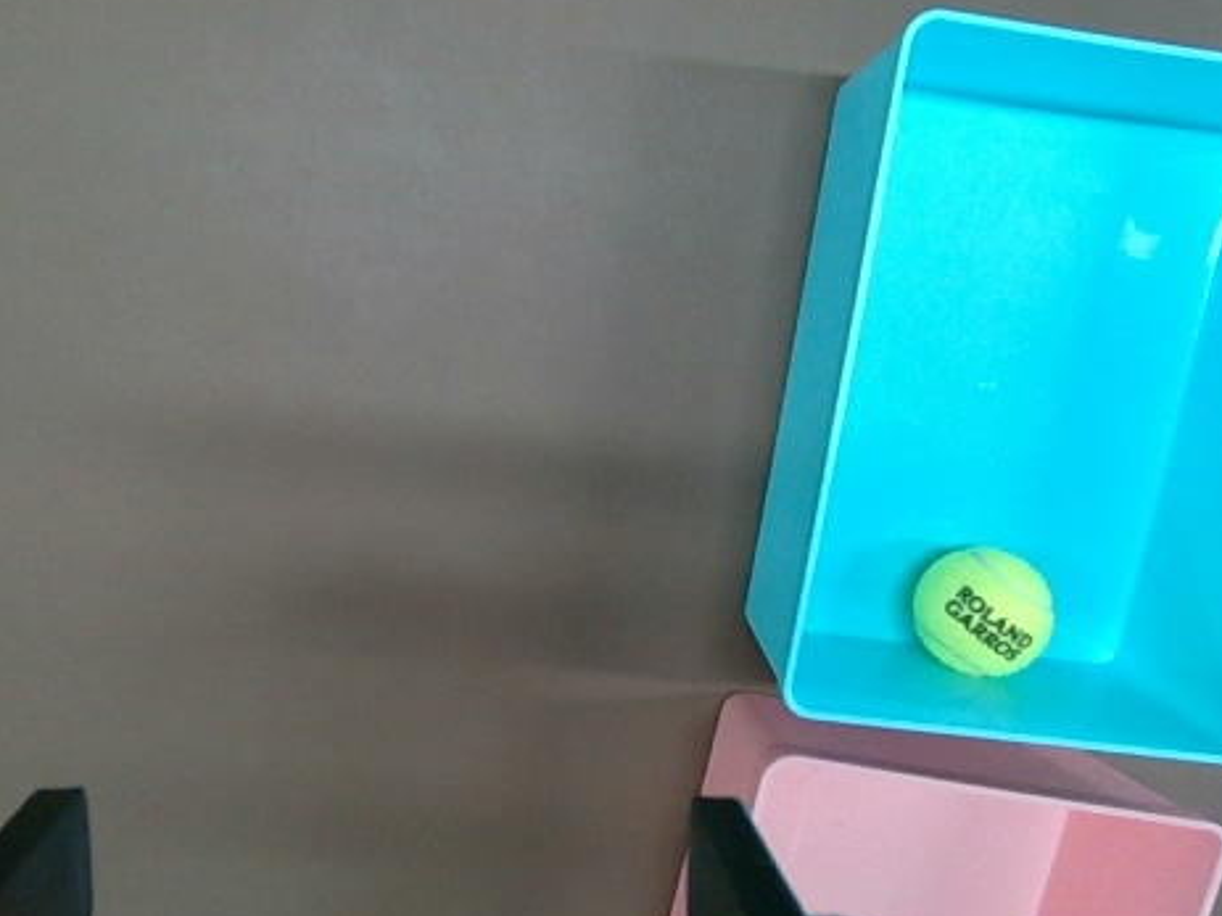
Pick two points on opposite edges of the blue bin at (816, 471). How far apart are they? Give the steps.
Actual span ≈ 33.1 cm
Opposite edges: (1005, 739), (1109, 36)
Span in the image = √((1109 − 1005)² + (739 − 36)²) = 711 px
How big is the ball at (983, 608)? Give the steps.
Actual span ≈ 6.9 cm
Opposite edges: (983, 547), (983, 677)
Span in the image = 677 − 547 = 130 px
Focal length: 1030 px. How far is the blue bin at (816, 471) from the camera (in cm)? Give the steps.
Distance from the camera = focal length × actual span ÷ span in the image = 1030 × 33.1 ÷ 711 = 48.0 cm
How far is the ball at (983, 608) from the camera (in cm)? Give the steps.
Distance from the camera = focal length × actual span ÷ span in the image = 1030 × 6.9 ÷ 130 = 54.7 cm
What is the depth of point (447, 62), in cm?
52.8
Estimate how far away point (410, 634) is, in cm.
57.8
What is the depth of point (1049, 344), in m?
0.557
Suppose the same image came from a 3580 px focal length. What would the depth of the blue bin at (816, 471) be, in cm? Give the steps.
Distance from the camera = focal length × actual span ÷ span in the image = 3580 × 33.1 ÷ 711 = 166.7 cm
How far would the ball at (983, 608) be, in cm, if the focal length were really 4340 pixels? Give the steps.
Distance from the camera = focal length × actual span ÷ span in the image = 4340 × 6.9 ÷ 130 = 230.4 cm
